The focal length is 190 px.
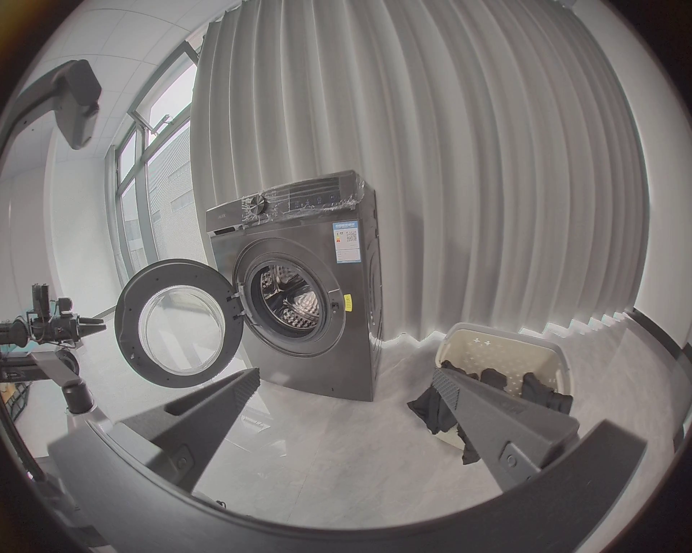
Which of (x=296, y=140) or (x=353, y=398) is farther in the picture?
(x=296, y=140)

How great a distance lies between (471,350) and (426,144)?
87.1cm

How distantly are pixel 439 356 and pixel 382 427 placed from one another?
38.5cm

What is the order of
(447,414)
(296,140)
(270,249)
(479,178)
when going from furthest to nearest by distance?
(296,140), (479,178), (270,249), (447,414)

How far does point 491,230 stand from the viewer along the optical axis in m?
0.759

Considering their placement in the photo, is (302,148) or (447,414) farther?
(302,148)

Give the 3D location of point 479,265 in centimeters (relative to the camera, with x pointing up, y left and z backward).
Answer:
(5.2, -67.1, -82.2)

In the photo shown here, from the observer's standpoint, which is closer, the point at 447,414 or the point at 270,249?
the point at 447,414

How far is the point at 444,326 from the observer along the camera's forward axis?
1002 millimetres

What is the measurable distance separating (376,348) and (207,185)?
1483mm

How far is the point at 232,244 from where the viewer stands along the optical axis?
60.1 cm

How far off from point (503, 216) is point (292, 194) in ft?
3.014

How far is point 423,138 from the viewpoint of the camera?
26.58 inches

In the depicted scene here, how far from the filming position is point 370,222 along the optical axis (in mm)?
632

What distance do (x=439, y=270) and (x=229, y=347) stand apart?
3.356 feet

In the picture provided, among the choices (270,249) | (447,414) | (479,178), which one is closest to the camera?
(447,414)

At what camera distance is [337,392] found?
70.6 cm

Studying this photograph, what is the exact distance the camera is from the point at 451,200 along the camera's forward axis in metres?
0.783

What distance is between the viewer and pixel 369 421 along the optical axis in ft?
2.013

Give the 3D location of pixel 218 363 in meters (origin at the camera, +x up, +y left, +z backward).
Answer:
(-0.316, 0.462, -0.562)

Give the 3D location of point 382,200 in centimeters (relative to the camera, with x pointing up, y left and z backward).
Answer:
(35.0, -16.9, -81.8)

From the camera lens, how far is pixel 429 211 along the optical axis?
0.787 metres

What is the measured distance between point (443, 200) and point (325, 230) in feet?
2.194
